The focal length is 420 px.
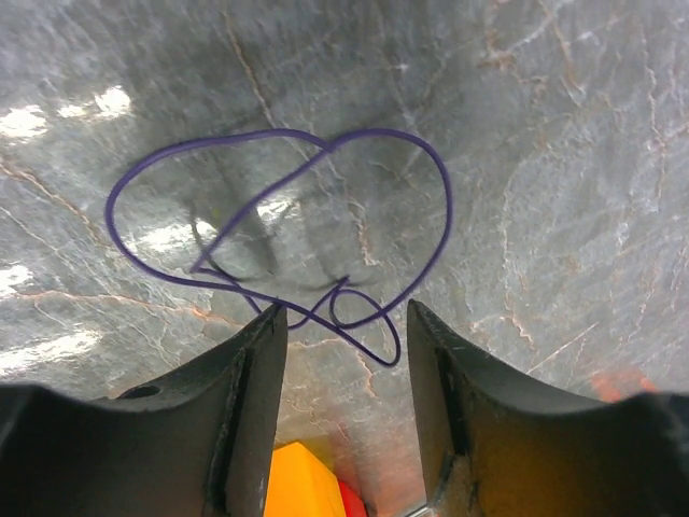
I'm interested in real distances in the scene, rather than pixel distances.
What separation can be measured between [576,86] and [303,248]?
0.329ft

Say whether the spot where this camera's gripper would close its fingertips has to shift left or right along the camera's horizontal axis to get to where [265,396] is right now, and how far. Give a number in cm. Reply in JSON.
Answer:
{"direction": "left", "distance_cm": 2.0}

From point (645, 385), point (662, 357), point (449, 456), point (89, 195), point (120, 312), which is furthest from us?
point (645, 385)

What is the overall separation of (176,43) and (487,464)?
101mm

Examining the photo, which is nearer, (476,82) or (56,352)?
(476,82)

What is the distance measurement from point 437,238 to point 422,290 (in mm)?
31

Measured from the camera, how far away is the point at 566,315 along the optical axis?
246 millimetres

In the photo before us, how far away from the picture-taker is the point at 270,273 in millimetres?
150

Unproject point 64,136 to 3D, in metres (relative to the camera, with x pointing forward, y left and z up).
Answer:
(0.097, 0.067, 0.029)

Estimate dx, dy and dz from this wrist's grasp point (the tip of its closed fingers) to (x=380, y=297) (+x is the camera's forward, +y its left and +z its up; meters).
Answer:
(0.031, -0.015, 0.003)

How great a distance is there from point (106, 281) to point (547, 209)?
0.532 feet

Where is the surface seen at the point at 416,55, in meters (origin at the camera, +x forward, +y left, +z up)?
(0.107, -0.017, 0.052)

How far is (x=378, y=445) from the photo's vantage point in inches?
12.67

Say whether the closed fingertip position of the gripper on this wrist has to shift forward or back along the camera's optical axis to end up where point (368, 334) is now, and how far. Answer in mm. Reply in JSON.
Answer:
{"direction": "forward", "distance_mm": 50}

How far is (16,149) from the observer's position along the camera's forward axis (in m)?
0.096

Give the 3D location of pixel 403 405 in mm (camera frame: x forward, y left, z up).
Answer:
(277, -34, -96)

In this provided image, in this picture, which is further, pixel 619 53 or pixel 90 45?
pixel 619 53

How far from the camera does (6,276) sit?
12.1 centimetres

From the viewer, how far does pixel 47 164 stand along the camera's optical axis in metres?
0.101

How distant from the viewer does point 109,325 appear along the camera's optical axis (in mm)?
147

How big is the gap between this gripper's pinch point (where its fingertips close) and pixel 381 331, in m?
0.056

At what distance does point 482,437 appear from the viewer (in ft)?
0.212

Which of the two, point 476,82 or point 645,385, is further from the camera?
point 645,385

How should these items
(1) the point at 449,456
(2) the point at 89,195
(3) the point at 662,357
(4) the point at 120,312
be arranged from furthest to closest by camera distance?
(3) the point at 662,357 > (4) the point at 120,312 > (2) the point at 89,195 > (1) the point at 449,456

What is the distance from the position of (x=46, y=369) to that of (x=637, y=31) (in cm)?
22.5

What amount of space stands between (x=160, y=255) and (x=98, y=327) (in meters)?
0.041

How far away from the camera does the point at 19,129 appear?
9.4 cm
